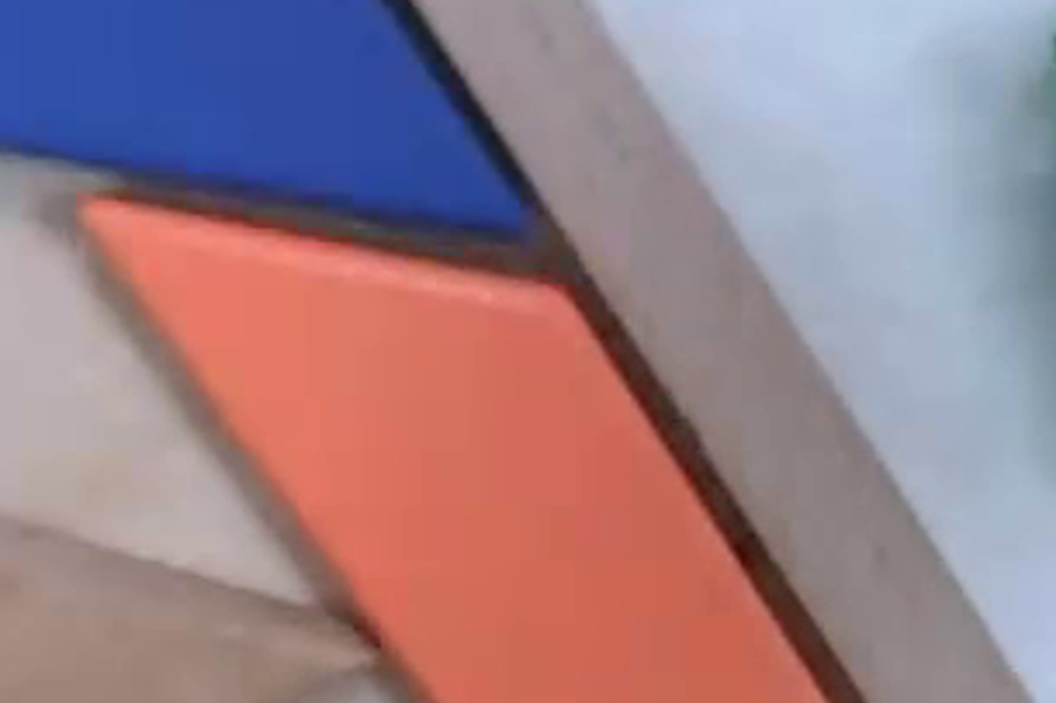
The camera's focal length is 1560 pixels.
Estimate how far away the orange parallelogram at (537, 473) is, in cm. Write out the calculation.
Physical span ≈ 2.5 cm
Endpoints: (354, 608), (639, 399)
Apparent span = sqrt((639 - 354)^2 + (608 - 399)^2) = 353 px
Distance from the camera = focal length * physical span / apparent span = 1560 * 2.5 / 353 = 11.0 cm
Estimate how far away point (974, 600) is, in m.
0.119
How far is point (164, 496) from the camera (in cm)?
11.8
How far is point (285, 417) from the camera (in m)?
0.108
